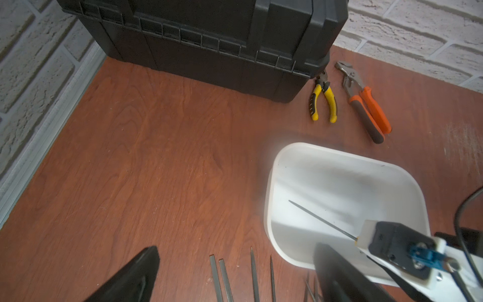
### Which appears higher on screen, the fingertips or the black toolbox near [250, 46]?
The black toolbox near [250, 46].

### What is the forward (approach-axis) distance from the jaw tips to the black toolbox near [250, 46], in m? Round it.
0.23 metres.

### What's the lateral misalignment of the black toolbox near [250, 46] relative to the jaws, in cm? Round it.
Right 2 centimetres.

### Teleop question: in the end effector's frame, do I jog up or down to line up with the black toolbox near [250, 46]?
Up.

